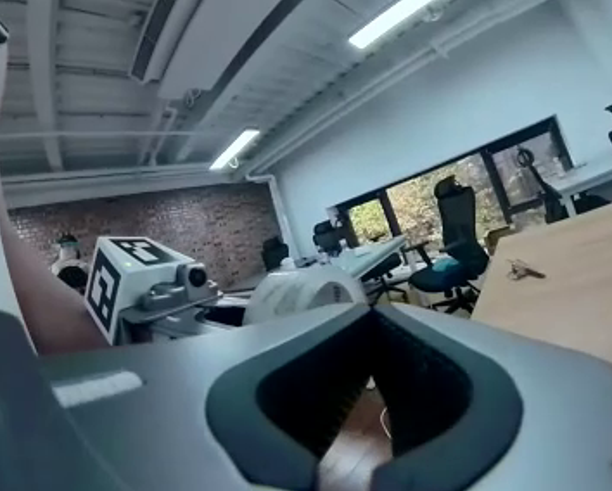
What's the distance to point (484,47) from the camera position (m)?
Answer:
about 1.84 meters
Where along the depth axis is point (536,147), counting from the camera (m)?
Answer:
about 1.97 meters
What's the spatial distance between point (161,203) and point (469,56) (m)?
Answer:
about 4.71 meters
